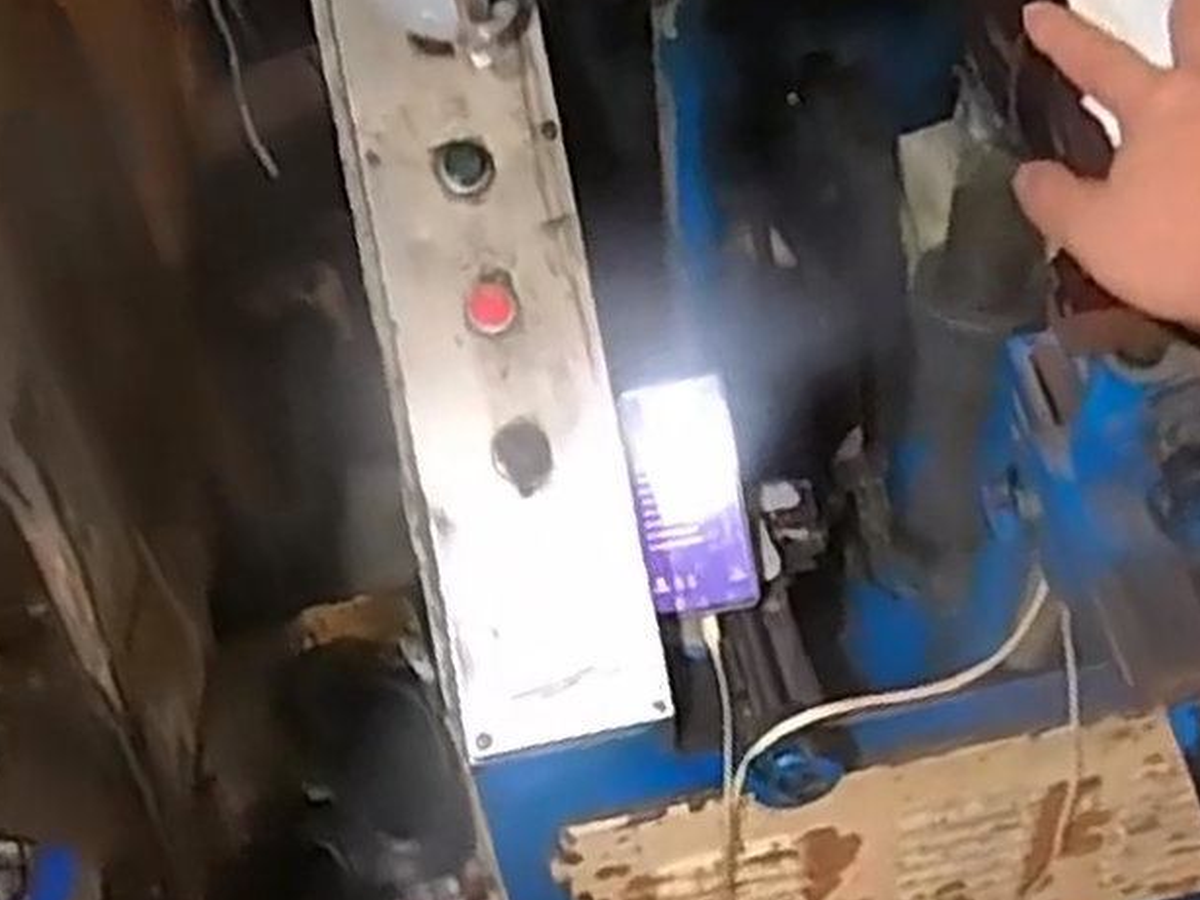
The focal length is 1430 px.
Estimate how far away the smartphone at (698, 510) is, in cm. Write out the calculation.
Opposite edges: (668, 379), (711, 614)
Real span across the view: about 15.9 cm
Apparent span = sqrt((711 - 668)^2 + (614 - 379)^2) = 239 px
Distance = focal length * real span / apparent span = 1430 * 15.9 / 239 = 95.1 cm
